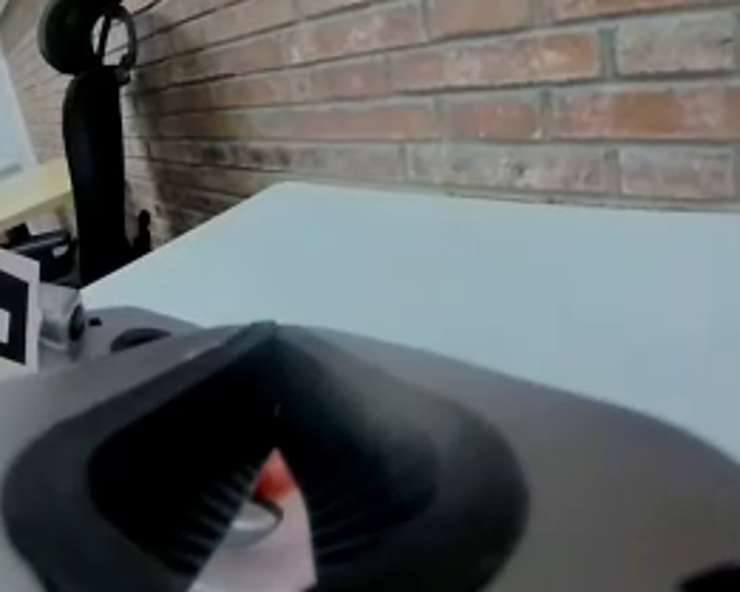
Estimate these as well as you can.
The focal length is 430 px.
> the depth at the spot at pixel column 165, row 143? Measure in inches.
31.0 in
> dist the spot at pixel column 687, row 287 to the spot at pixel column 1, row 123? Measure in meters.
2.249 m
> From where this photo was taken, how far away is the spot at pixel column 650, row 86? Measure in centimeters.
31.8 cm
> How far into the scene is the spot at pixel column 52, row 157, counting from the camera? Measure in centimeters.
135.5 cm
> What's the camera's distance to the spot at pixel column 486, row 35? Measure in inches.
14.3 in
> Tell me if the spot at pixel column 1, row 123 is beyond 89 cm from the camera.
Yep
